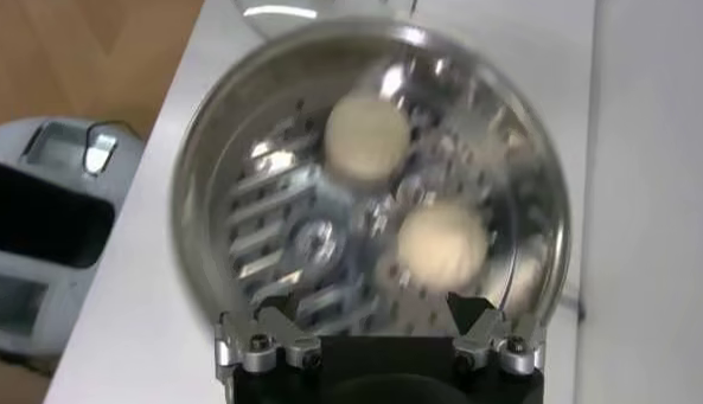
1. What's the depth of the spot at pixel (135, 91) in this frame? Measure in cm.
Approximately 128.8 cm.
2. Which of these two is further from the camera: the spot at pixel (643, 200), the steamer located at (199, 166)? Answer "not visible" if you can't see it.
The spot at pixel (643, 200), it's more distant.
